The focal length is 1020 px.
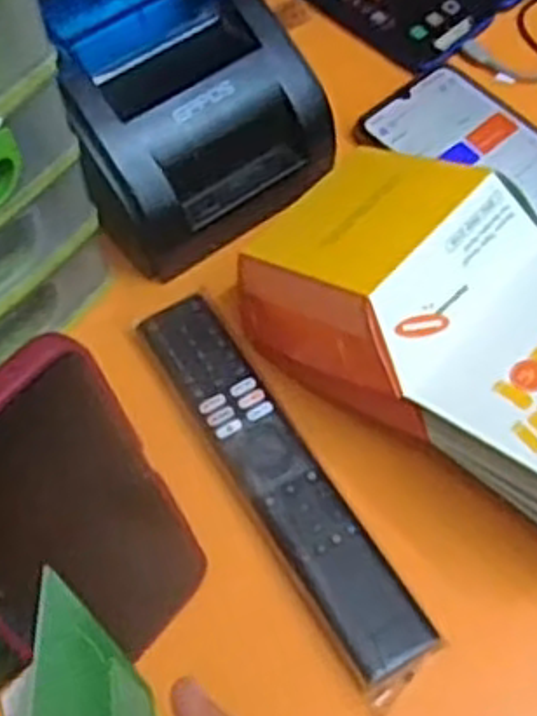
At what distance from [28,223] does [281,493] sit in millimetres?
165

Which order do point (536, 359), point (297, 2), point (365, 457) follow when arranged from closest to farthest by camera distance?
1. point (536, 359)
2. point (365, 457)
3. point (297, 2)

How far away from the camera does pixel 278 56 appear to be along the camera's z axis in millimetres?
503

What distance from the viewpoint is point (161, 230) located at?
497mm

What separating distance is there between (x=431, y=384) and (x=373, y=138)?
193mm

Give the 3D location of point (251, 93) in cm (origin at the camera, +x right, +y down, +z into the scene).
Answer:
(-0.8, -13.2, 50.1)

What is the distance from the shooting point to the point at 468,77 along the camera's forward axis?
57.8cm

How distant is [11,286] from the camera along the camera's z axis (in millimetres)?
462

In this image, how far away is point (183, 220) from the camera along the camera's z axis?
50.2cm

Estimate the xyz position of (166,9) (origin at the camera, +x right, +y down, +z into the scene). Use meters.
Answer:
(-0.050, -0.172, 0.497)

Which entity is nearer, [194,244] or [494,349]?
[494,349]

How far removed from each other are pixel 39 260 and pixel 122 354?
69 mm

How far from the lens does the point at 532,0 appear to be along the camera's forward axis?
0.603 m

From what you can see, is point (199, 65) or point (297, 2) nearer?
point (199, 65)

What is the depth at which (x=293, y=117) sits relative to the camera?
0.512 metres

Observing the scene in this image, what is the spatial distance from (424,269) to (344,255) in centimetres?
3.5

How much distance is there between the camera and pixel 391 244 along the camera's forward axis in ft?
1.413

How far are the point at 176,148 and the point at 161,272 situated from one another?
62 millimetres

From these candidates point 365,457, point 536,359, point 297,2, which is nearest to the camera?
point 536,359

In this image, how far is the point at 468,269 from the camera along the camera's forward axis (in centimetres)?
43.6

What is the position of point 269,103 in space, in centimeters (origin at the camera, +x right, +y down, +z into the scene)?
(0.1, -12.8, 50.5)

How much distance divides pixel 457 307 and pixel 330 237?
6.4 cm

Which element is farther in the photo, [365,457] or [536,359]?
[365,457]
